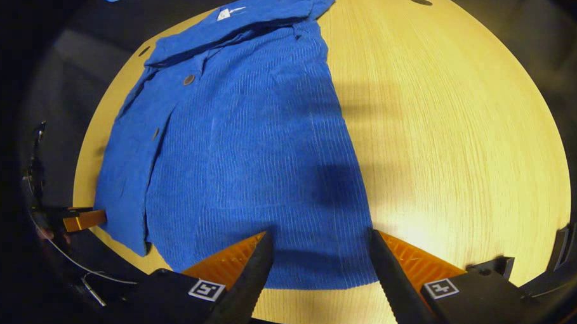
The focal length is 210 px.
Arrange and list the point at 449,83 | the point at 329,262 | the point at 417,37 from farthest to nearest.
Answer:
the point at 417,37, the point at 449,83, the point at 329,262

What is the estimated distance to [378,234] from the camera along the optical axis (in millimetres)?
134

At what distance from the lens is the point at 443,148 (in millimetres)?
151

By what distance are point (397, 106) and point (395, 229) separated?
13.7cm

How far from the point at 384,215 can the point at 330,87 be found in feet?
0.503

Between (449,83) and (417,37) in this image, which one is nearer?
(449,83)

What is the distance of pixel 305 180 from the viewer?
0.567ft

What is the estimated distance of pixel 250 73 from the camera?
9.23 inches

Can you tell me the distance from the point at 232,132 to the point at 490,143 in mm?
281

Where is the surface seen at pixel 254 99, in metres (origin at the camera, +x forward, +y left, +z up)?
(0.218, 0.040, 0.080)

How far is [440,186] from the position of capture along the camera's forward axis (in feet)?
0.464

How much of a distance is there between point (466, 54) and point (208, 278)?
16.16 inches

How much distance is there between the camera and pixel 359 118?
185mm

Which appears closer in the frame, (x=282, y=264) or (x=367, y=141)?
(x=282, y=264)

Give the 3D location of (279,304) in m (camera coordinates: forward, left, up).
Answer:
(0.147, 0.015, -0.152)

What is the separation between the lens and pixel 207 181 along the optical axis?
0.649ft

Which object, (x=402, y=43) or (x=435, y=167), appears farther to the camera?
(x=402, y=43)

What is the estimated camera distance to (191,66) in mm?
284

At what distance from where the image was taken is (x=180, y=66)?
0.297m

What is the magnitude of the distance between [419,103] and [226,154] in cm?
21.0

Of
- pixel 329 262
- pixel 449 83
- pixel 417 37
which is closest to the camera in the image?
pixel 329 262

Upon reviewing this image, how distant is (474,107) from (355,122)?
151mm

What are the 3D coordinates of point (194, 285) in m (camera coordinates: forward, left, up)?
(0.072, 0.048, -0.066)
